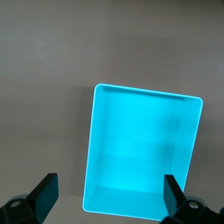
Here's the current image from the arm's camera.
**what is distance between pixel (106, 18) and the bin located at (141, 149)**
about 358 mm

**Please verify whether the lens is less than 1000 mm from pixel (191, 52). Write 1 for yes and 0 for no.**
1

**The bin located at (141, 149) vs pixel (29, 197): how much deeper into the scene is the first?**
about 383 mm

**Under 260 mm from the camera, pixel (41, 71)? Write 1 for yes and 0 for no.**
0

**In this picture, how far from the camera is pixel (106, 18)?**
about 459 mm

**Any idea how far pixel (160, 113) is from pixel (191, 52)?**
about 176 mm

